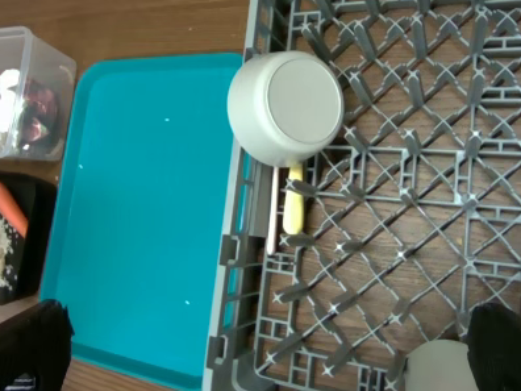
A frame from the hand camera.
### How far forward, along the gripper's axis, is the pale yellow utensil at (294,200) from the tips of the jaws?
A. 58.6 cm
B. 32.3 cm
B

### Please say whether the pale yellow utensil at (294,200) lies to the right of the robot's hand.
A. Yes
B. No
A

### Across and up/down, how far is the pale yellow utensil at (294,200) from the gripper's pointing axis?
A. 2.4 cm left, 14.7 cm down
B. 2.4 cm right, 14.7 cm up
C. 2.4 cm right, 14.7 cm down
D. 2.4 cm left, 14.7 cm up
C

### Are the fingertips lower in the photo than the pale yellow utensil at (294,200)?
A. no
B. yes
B

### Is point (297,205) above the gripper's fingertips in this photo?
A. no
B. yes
B

